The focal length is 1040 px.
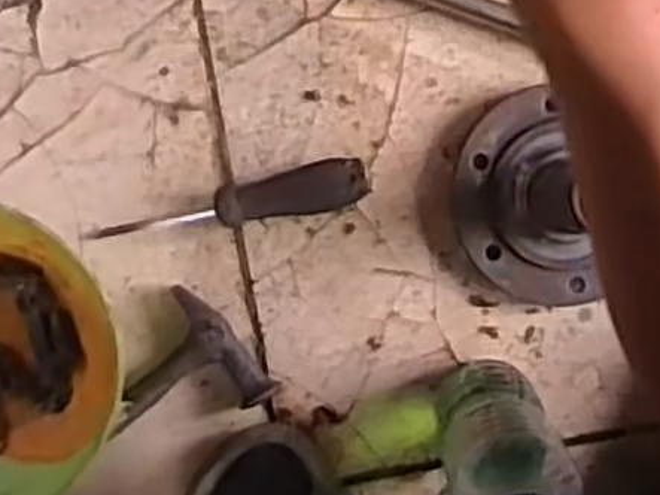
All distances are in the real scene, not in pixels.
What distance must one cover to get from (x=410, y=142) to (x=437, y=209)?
0.045 m

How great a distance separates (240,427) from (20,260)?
17.0cm

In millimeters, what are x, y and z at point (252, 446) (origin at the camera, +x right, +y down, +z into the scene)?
(-47, 121, 636)

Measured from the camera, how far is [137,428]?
26.46 inches

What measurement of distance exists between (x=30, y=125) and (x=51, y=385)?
16.1 centimetres

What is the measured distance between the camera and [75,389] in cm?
65.8

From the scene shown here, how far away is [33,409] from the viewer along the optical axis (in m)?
0.659

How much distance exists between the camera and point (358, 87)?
649 millimetres

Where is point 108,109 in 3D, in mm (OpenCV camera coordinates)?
(-137, -85, 659)

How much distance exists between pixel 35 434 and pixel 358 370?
204 millimetres

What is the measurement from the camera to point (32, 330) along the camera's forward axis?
65.6 centimetres

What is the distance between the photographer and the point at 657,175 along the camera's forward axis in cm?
30.9

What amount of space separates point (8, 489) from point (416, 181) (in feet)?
1.017

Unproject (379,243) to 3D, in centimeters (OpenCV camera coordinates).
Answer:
(3.1, -0.2, 65.5)

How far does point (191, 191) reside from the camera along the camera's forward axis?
2.149ft

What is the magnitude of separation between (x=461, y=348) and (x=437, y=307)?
3.0 cm

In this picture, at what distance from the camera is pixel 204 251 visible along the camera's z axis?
26.01 inches

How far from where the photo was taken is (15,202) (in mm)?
657
